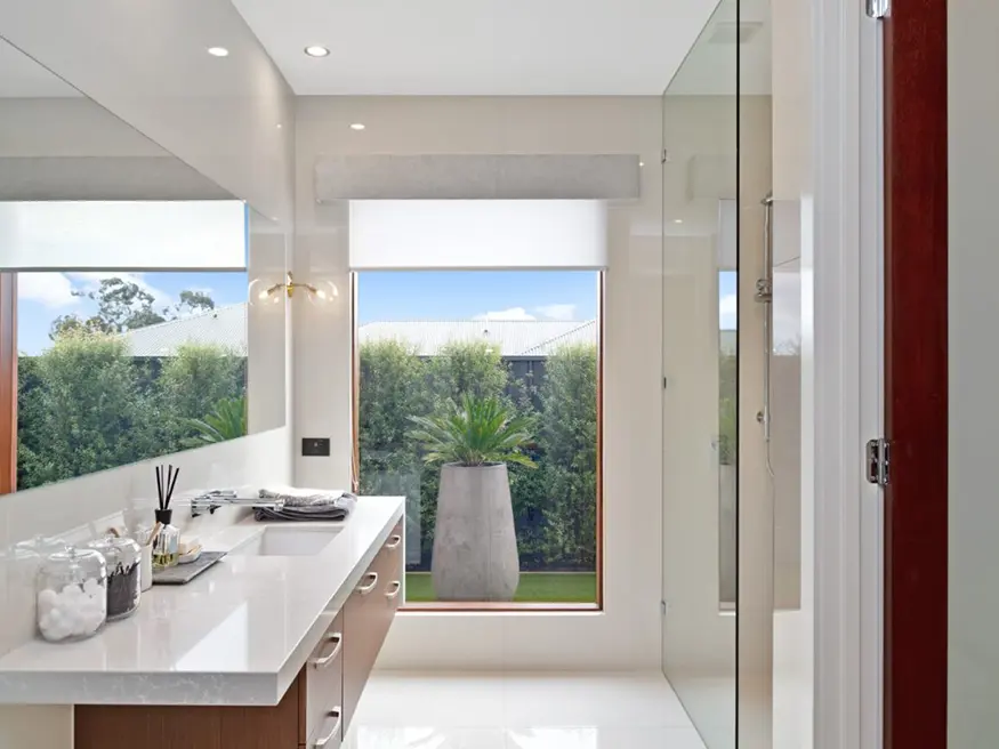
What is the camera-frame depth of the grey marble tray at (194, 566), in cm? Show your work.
Opposite edges: (152, 584), (226, 554)
Physical size parallel to the image plane ≈ 20.1 cm
Size in the image = √((226 - 152)² + (584 - 554)²) = 80 px
Focal length ≈ 820 px
Depth = focal length × physical size / size in the image = 820 × 20.1 / 80 = 206.0 cm
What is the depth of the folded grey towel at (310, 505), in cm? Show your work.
Opposite edges: (252, 507), (353, 507)
Physical size parallel to the image plane ≈ 34.6 cm
Size in the image = 353 - 252 = 101 px
Depth = focal length × physical size / size in the image = 820 × 34.6 / 101 = 280.9 cm
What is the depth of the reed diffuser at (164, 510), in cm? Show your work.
Opposite edges: (166, 465), (165, 567)
Physical size parallel to the image plane ≈ 26.0 cm
Size in the image = √((166 - 165)² + (567 - 465)²) = 102 px
Depth = focal length × physical size / size in the image = 820 × 26.0 / 102 = 209.0 cm
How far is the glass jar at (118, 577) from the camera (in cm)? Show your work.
Opposite edges: (107, 534), (127, 617)
Physical size parallel to the image plane ≈ 17.8 cm
Size in the image = √((127 - 107)² + (617 - 534)²) = 85 px
Depth = focal length × physical size / size in the image = 820 × 17.8 / 85 = 171.7 cm
